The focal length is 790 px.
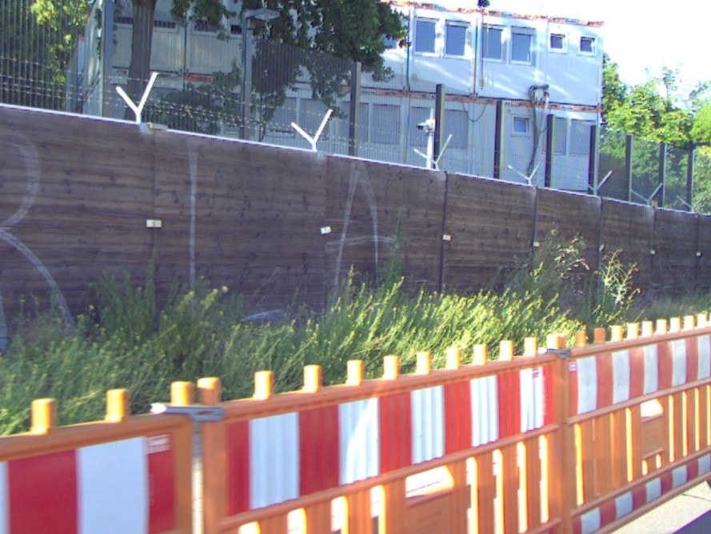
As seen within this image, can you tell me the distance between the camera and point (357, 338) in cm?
773

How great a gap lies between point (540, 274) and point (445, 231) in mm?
1778

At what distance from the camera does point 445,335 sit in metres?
8.57

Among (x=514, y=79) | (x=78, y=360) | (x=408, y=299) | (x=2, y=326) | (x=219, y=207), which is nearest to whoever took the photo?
(x=78, y=360)

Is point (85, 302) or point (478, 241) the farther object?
point (478, 241)

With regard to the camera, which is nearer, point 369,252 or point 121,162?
point 121,162

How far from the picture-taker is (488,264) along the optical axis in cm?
1170

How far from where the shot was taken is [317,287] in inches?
352

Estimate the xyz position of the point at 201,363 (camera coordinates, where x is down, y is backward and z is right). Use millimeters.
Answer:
(732, -6174, -1206)

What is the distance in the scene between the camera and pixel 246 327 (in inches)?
289

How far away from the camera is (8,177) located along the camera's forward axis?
5.86 m

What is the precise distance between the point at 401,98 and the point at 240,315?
19.6 m

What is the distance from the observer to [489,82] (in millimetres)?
27415

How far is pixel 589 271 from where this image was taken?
47.3ft

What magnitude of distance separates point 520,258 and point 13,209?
738 cm

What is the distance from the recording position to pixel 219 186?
7.74 m

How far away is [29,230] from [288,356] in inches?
96.3

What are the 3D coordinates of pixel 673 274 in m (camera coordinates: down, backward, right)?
(0.12, -17.54, 6.14)

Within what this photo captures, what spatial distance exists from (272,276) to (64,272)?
256 centimetres

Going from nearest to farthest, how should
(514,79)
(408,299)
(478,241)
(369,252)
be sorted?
1. (408,299)
2. (369,252)
3. (478,241)
4. (514,79)

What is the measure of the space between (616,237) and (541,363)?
6465mm

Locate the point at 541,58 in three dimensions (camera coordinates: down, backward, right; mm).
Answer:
(-6657, -28155, 5967)

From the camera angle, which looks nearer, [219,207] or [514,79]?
[219,207]
